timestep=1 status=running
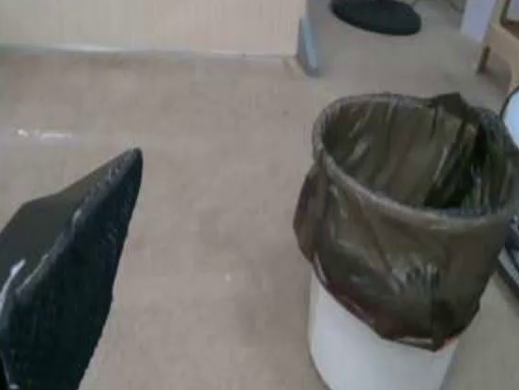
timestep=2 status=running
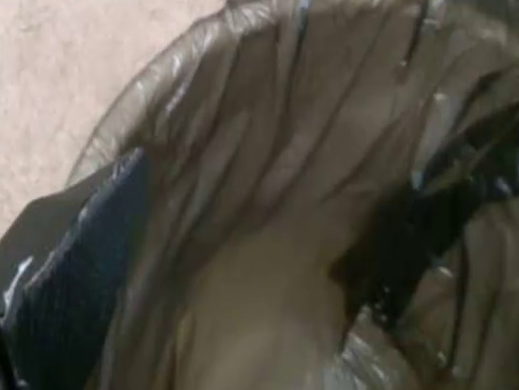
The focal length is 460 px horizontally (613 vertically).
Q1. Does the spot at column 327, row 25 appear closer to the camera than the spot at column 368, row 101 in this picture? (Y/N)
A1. Y.

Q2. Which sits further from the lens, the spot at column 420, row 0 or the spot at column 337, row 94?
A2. The spot at column 337, row 94.

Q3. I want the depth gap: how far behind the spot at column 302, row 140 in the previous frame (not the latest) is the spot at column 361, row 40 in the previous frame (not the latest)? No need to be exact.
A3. 0.64 meters.

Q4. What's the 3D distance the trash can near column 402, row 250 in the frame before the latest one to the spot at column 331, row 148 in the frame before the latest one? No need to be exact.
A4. 0.18 meters.

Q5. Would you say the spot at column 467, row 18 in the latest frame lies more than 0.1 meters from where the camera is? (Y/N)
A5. Y.

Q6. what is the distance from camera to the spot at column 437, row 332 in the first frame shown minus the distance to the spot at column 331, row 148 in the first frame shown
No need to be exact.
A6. -0.13 meters.

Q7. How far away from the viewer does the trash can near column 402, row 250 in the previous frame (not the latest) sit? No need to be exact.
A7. 0.46 meters.

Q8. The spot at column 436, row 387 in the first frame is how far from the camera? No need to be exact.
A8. 0.57 meters.

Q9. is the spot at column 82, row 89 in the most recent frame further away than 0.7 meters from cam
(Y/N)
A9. N.

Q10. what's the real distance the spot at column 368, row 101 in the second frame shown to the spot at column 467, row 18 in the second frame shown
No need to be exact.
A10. 0.06 meters.

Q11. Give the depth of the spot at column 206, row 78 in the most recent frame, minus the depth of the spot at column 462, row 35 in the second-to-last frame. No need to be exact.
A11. -1.78 meters.

